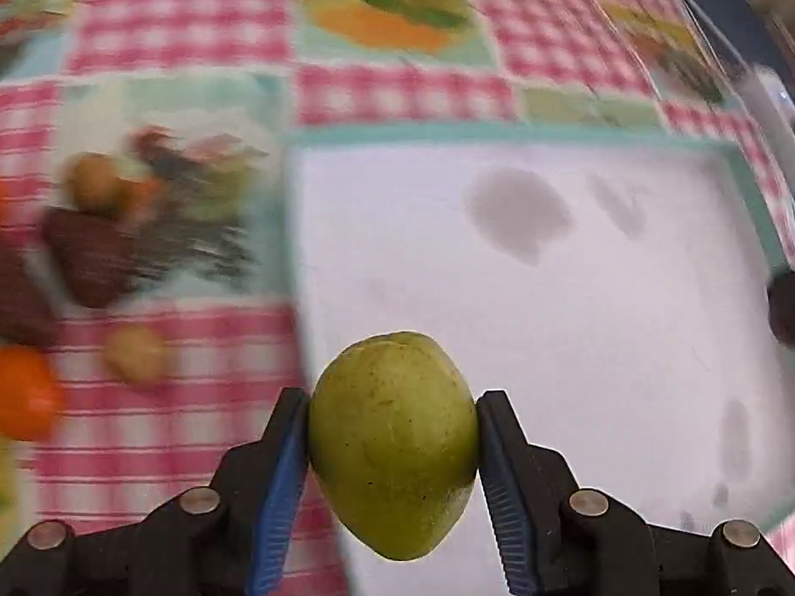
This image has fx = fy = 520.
Judging by the image, how wide do you think the green fruit is?
3.5 centimetres
How far away from the viewer does the green fruit sit?
I'd estimate 9.8 centimetres.
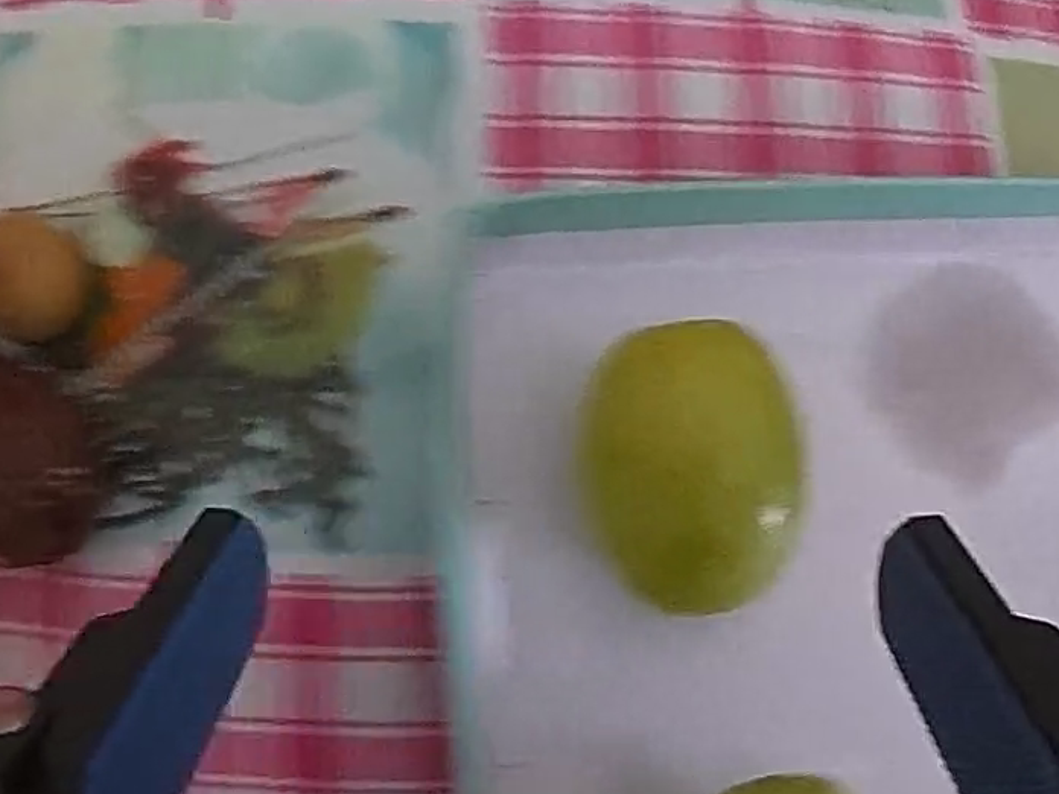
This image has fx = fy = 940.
Judging by the image, how wide do you think the green apple at (686, 414) is?
3.8 centimetres
How far away from the viewer does the green apple at (686, 414) sit?
I'd estimate 15.1 centimetres.
